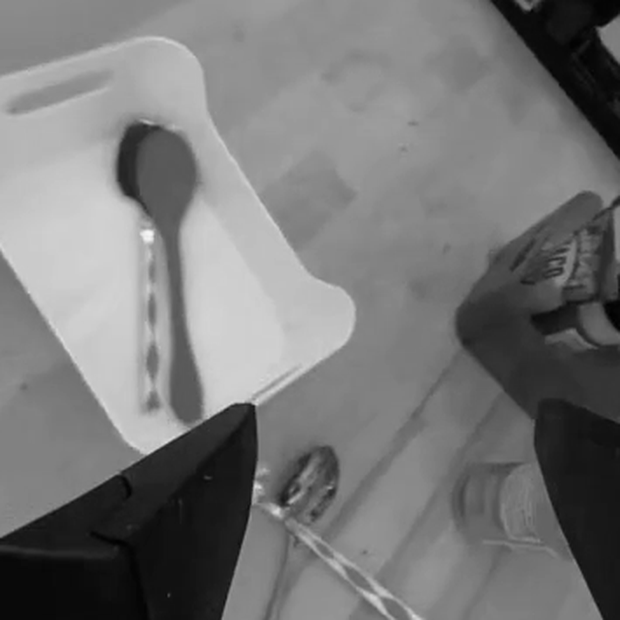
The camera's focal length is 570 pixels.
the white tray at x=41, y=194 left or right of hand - Left
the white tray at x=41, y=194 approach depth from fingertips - 238 millimetres
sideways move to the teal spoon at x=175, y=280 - Left: 112 millimetres
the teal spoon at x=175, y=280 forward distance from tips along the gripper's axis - 237 millimetres
